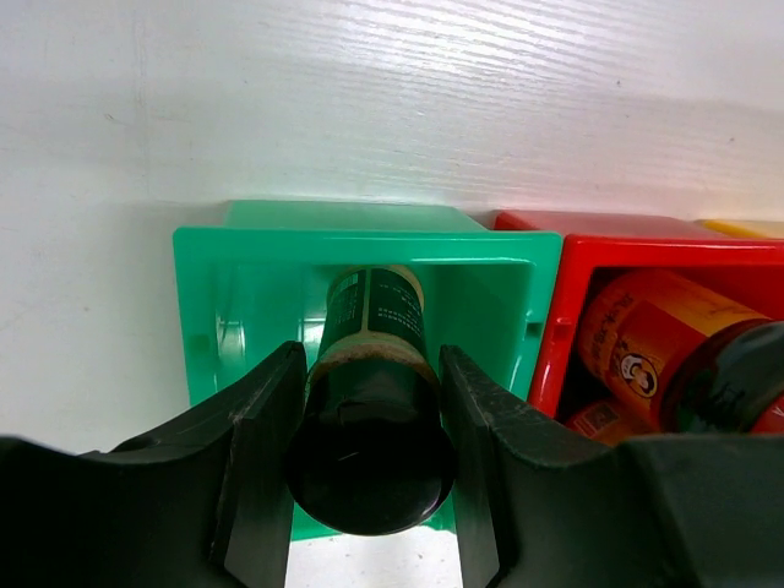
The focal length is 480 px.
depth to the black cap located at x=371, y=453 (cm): 11
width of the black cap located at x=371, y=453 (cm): 4
